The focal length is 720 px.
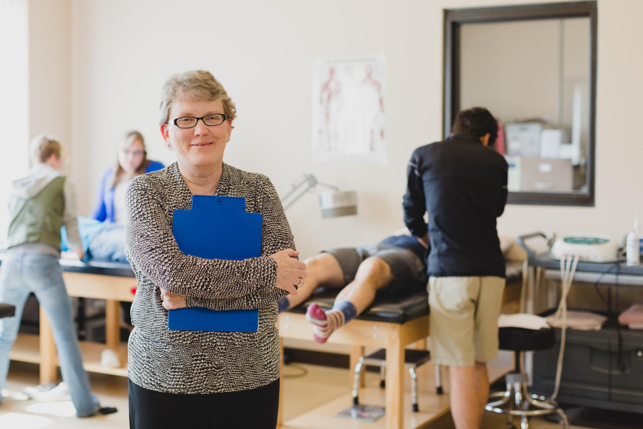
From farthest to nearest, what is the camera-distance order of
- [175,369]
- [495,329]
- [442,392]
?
[442,392] > [495,329] > [175,369]

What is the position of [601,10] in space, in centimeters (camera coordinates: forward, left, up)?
(361, -140, 102)

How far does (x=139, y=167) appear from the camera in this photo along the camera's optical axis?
12.8 ft

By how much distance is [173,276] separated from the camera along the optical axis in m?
1.34

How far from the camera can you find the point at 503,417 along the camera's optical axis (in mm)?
3428

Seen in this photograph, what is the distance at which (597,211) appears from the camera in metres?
3.67

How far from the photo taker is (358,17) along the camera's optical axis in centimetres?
411

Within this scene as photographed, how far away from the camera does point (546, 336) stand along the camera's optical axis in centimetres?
299

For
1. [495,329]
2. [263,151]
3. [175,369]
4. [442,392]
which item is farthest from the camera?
[263,151]

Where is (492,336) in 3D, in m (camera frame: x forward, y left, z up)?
(2.93, -0.70, -0.50)

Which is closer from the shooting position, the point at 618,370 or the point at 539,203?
the point at 618,370

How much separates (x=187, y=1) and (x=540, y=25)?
7.11ft

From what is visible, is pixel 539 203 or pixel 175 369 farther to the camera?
pixel 539 203

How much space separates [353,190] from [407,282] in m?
1.06

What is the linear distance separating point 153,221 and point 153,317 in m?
0.19

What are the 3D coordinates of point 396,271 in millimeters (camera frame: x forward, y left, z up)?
(3162, -330, -252)

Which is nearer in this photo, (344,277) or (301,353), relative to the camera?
(344,277)

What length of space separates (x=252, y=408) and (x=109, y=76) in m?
3.86

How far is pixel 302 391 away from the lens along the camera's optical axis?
384 centimetres

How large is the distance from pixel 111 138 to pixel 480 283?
116 inches

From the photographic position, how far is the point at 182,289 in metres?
1.35

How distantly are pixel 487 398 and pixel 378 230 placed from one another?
4.34ft

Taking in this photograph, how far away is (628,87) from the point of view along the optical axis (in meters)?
3.58
